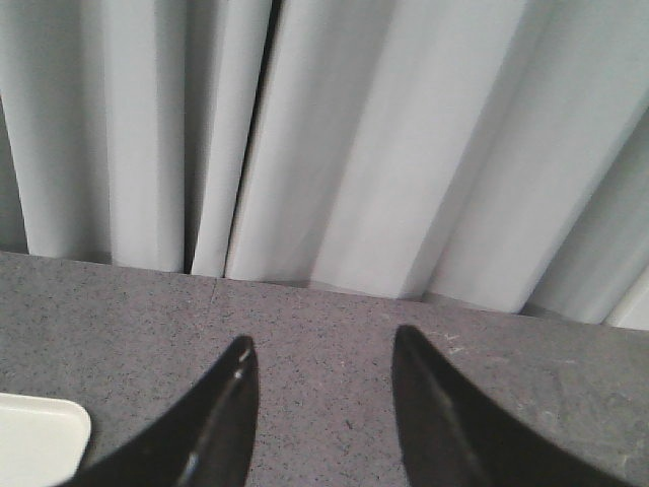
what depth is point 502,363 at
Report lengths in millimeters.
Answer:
about 625 millimeters
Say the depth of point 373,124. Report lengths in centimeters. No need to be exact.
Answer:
about 56 centimeters
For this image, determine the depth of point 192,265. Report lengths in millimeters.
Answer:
about 649 millimeters
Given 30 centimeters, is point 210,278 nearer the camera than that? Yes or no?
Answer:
no
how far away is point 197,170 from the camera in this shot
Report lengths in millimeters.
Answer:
about 579 millimeters
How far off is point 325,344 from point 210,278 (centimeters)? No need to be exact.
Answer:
about 18 centimeters
